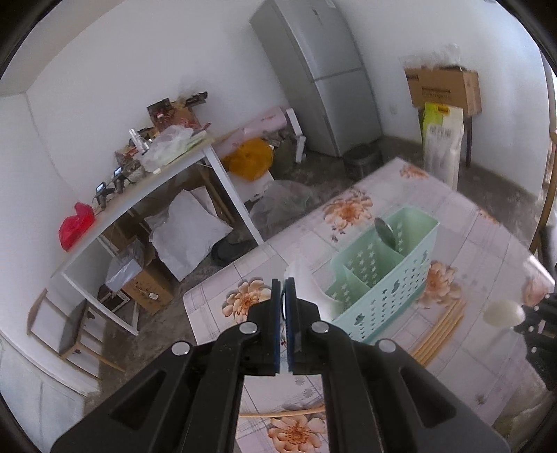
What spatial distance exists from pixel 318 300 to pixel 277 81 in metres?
2.195

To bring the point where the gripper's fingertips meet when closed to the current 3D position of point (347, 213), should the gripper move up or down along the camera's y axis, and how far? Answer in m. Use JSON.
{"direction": "up", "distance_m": 0.085}

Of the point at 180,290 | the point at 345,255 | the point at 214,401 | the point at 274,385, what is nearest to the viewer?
the point at 214,401

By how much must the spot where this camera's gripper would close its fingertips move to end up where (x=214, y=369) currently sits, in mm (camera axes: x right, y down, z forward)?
(-20, 8, -75)

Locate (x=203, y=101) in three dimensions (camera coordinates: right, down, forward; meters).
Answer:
(-0.655, -1.150, 1.509)

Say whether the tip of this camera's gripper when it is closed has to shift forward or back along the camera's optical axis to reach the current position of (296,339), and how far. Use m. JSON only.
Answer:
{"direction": "back", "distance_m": 0.056}

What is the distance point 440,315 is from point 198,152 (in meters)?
0.885

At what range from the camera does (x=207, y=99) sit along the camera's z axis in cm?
158.7

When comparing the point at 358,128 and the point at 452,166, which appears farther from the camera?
the point at 358,128

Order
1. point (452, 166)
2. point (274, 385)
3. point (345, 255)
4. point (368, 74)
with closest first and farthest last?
1. point (345, 255)
2. point (274, 385)
3. point (452, 166)
4. point (368, 74)

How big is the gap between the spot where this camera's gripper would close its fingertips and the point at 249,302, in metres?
0.308

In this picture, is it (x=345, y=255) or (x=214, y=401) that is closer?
(x=214, y=401)

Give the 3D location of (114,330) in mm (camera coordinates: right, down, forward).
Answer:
(-1319, 769, 1212)

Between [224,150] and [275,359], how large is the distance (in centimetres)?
185.7

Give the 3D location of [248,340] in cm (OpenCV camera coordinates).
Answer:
(-1.1, 3.9, 7.2)

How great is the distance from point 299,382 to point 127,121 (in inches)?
85.63

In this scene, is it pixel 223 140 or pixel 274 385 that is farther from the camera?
pixel 223 140

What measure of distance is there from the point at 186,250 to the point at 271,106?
5.065 ft

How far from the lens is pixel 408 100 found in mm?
1258

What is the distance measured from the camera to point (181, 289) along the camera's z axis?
1292 mm

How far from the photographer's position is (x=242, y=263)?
50.1cm

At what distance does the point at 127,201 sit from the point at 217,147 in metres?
1.213

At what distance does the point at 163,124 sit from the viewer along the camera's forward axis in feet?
3.700

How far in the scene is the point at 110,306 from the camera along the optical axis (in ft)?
4.375

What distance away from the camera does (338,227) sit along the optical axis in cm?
47.4

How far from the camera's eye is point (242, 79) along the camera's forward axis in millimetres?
1600

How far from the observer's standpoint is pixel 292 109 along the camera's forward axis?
172.6 centimetres
